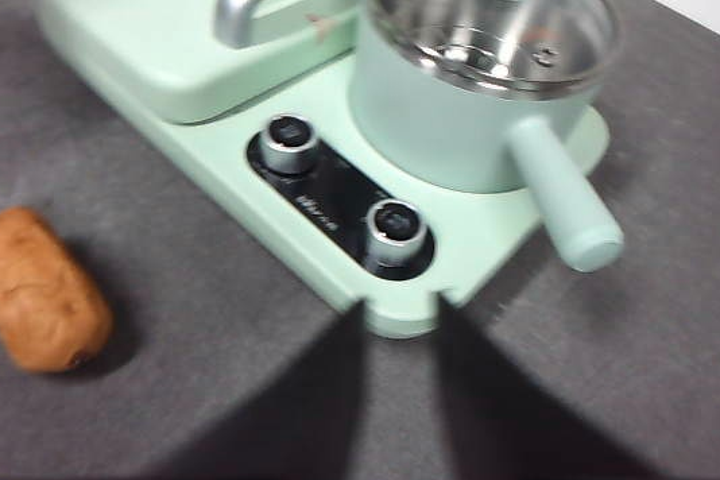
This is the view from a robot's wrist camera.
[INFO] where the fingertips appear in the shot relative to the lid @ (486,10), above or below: below
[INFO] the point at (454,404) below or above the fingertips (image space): below
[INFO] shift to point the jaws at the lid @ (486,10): 50 mm to the right; 30 mm up
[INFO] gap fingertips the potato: 235 mm
